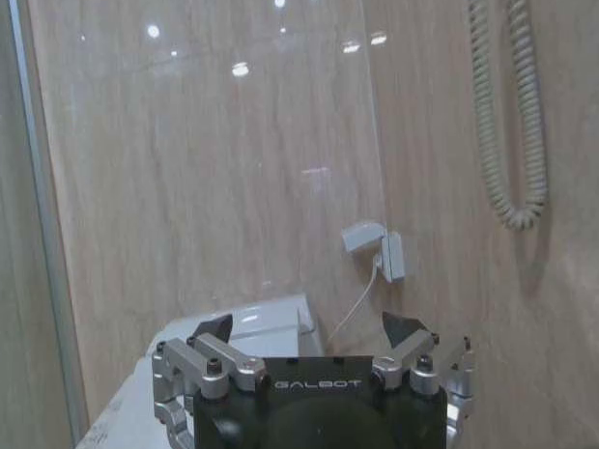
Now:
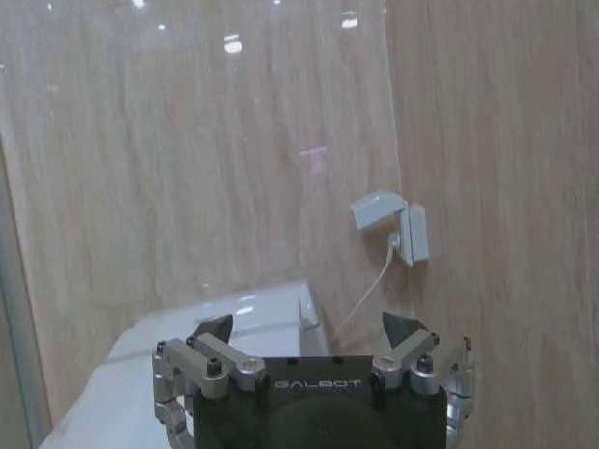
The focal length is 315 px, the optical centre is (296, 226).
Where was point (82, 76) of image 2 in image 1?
[121, 122]
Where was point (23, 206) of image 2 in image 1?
[69, 228]
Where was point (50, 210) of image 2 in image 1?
[91, 233]
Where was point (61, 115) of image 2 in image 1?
[102, 154]
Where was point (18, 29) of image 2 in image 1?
[71, 85]
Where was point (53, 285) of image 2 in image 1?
[92, 295]
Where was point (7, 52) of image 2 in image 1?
[61, 103]
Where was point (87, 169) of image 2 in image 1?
[123, 198]
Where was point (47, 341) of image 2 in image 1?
[86, 343]
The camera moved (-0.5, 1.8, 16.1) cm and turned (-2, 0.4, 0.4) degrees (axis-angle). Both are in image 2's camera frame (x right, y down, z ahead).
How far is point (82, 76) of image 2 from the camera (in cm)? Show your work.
Same point in image 1: (121, 122)
Lens distortion: small, but non-square pixels can throw off triangulation
Depth ≈ 81.0 cm
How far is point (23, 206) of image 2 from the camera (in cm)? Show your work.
Same point in image 1: (69, 228)
Lens distortion: small
Corrected for the turn = (69, 228) rotated by (2, -0.4, -0.4) degrees = (66, 219)
Disparity in x = 66 − 23 = 43 px
Pixels from centre = 66 − 296 = -230 px
Depth = (focal length × move right − pixels from centre × move ahead) / disparity = (315 × (-0.5) − (-230) × 16.1) / 43 = (-157.5 − (-3703)) / 43 = 3545.5 / 43 = 82.5 cm
